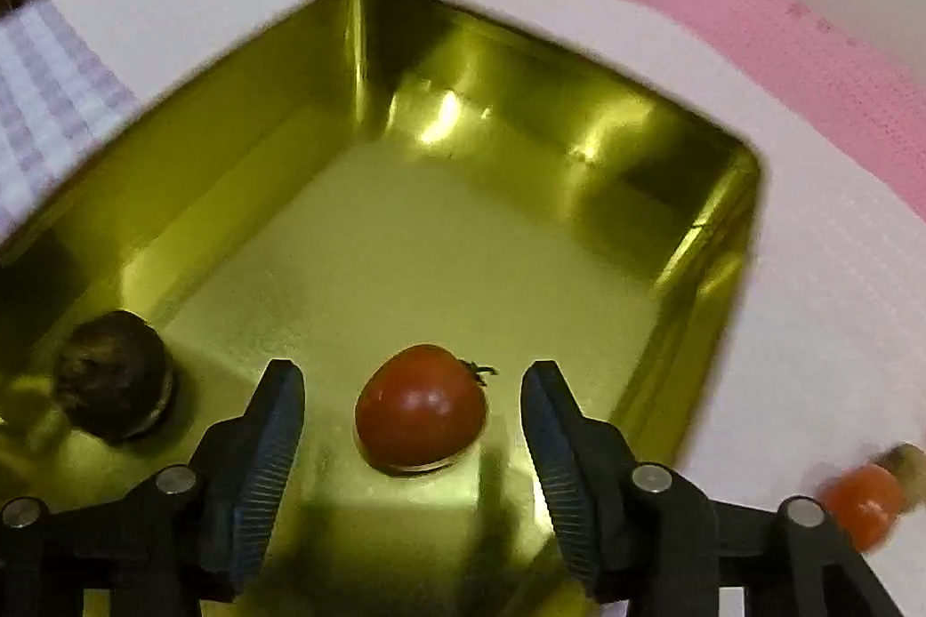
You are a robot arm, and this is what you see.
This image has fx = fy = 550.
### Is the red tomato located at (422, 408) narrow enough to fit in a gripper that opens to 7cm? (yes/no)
yes

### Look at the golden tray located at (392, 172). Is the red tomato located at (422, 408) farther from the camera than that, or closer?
closer

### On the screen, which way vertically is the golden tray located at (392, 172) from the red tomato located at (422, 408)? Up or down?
up

